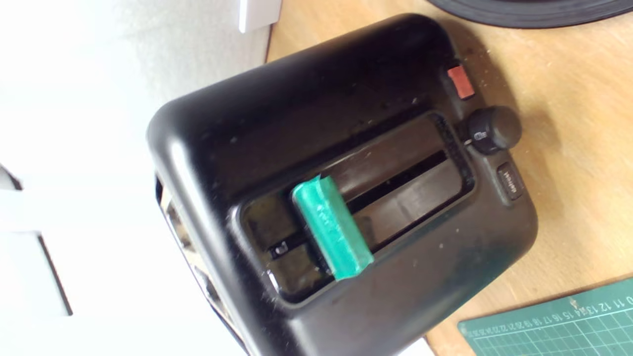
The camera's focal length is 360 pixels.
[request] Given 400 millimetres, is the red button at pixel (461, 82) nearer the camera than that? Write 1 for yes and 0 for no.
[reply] 1
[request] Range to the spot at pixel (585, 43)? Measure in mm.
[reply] roughly 185 millimetres
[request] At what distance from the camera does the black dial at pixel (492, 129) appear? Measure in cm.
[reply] roughly 20.5 centimetres
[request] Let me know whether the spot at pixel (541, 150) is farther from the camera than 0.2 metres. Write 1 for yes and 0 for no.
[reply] 1
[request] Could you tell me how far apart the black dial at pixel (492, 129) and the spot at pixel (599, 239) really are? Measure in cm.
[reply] roughly 10.6 centimetres
